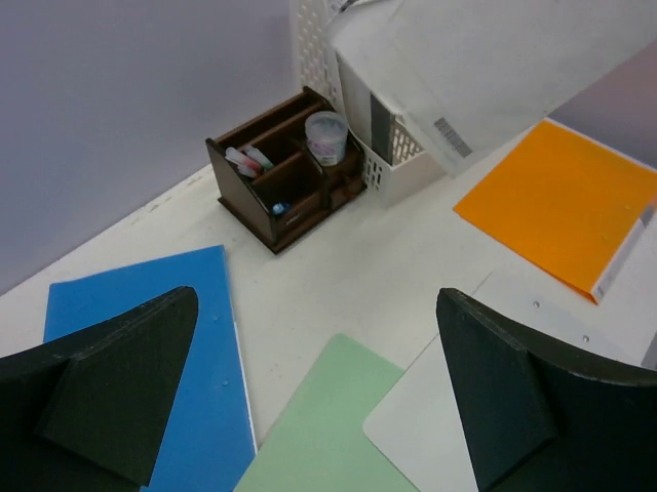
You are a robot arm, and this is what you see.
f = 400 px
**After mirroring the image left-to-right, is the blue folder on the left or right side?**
right

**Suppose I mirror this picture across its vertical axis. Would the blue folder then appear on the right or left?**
right

